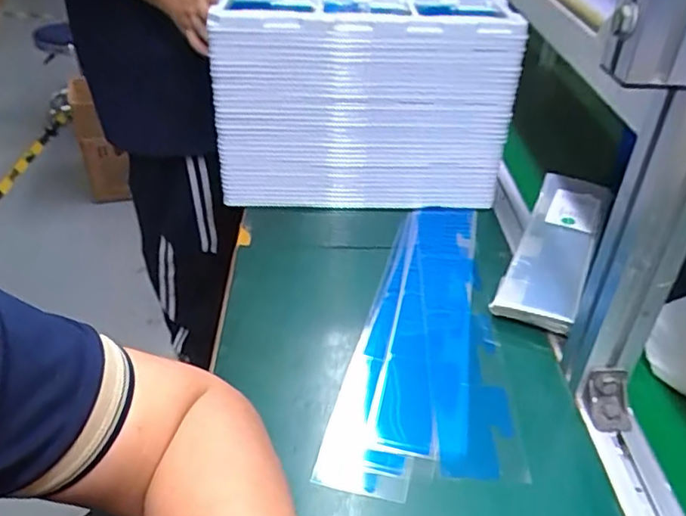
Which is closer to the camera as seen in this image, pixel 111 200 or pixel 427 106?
pixel 427 106

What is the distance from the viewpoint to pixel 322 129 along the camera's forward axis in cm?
70.0

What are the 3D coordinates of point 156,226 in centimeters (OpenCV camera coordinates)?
(-36.0, -6.0, 117.6)

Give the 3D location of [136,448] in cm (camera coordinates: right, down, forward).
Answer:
(-11.1, 10.2, 32.0)

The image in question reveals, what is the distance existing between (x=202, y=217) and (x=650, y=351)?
84.5 centimetres

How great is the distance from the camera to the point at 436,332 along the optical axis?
557mm

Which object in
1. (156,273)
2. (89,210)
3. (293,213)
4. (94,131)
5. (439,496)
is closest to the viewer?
(439,496)

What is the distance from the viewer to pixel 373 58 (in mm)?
647

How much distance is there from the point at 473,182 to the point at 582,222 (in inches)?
5.40

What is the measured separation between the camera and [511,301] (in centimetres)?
55.8

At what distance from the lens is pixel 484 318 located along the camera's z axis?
58.3 centimetres

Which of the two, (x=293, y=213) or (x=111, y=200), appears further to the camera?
(x=111, y=200)

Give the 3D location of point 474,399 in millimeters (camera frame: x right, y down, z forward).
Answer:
(107, 115, 487)

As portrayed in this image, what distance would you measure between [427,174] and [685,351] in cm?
34.0

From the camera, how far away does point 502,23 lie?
630 millimetres

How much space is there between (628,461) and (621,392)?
0.056 meters

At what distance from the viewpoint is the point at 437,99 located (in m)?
0.669

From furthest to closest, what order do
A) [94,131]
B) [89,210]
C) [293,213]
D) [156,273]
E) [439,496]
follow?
[89,210], [94,131], [156,273], [293,213], [439,496]

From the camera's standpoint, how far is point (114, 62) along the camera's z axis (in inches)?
38.36

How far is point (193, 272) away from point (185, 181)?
0.729ft

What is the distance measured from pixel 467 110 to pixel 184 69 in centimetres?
41.9

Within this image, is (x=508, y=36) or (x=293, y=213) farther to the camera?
(x=293, y=213)

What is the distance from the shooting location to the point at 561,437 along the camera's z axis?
46.0 cm
